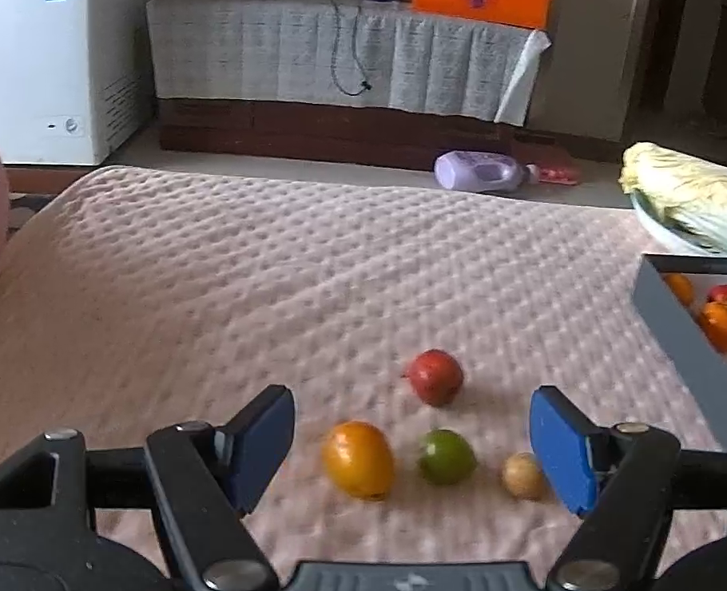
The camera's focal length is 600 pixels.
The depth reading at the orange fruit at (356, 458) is 27.2 cm.
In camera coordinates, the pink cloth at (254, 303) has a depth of 41.2 cm.
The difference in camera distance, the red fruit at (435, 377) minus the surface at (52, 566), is 27.0 cm.
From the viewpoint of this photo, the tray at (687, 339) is 35.9 cm away.
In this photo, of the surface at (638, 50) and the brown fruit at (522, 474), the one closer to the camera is the brown fruit at (522, 474).
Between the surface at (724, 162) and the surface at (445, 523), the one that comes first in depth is the surface at (445, 523).
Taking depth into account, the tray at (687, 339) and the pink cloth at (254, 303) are 29.9 cm apart.
